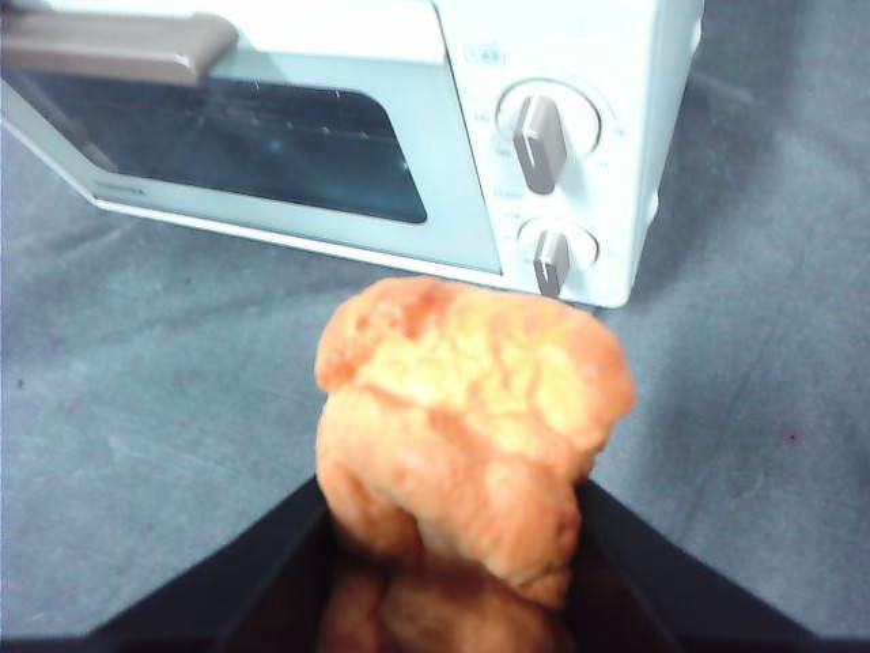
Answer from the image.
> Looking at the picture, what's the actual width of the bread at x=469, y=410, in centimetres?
about 4.2 centimetres
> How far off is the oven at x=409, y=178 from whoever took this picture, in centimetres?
about 28.2 centimetres
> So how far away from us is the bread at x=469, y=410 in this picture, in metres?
about 0.090 metres
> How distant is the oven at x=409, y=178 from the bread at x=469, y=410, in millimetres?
about 209 millimetres
